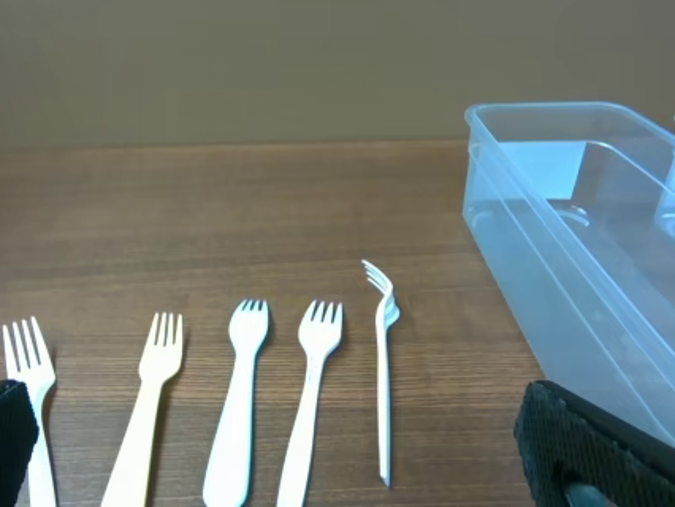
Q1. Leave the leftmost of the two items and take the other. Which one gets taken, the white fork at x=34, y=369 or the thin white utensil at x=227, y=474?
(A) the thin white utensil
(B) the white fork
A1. (A)

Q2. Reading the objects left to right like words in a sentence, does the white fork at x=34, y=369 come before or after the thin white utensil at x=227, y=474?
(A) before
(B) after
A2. (A)

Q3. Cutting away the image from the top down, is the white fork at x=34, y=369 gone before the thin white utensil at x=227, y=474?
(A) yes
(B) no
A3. (A)

